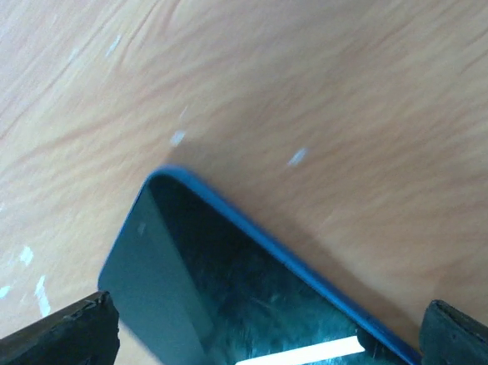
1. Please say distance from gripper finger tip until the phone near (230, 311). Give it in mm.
Around 24 mm to the phone near (230, 311).
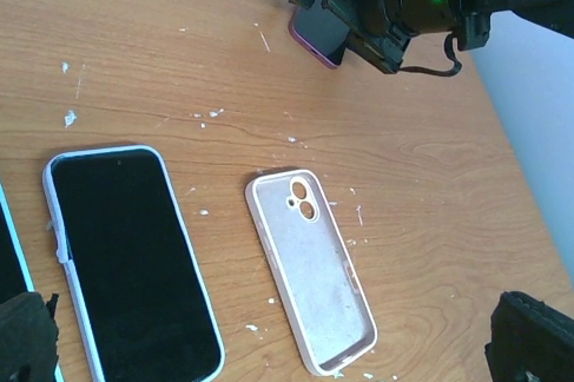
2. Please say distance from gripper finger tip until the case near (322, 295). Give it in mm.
Around 276 mm to the case near (322, 295).
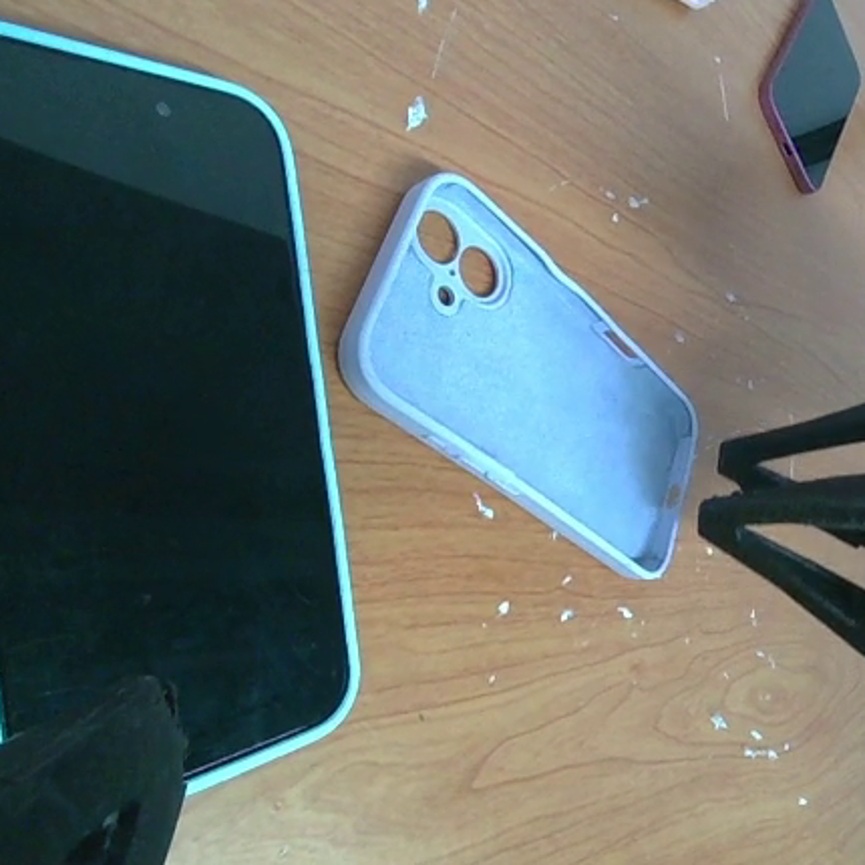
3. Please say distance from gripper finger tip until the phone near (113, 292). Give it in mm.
Around 122 mm to the phone near (113, 292).
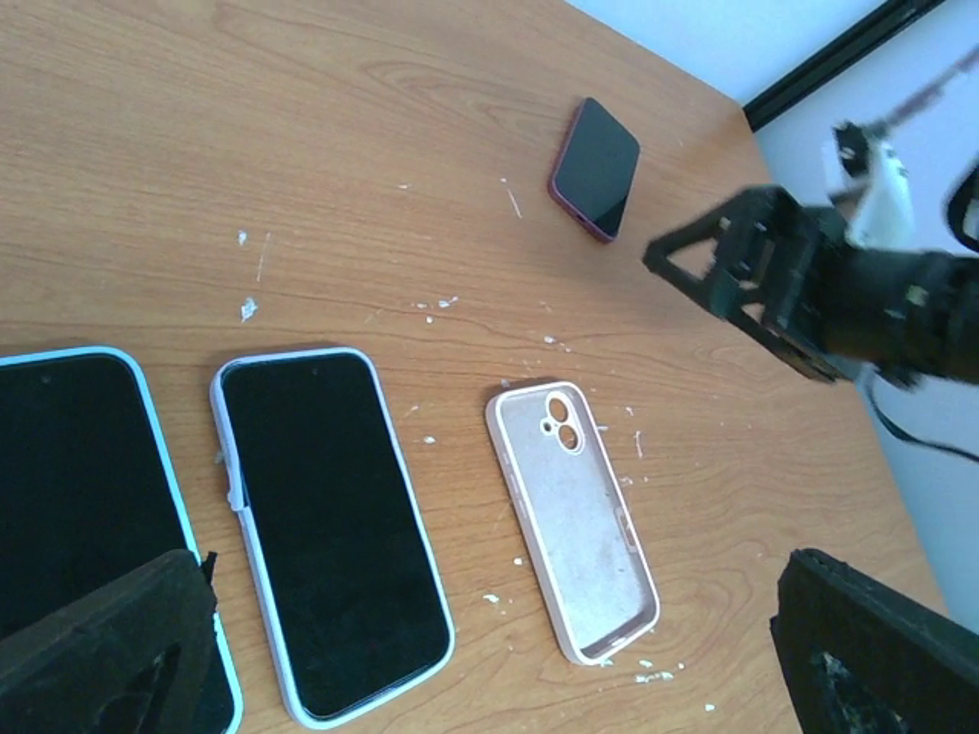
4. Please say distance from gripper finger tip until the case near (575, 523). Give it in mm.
Around 263 mm to the case near (575, 523).
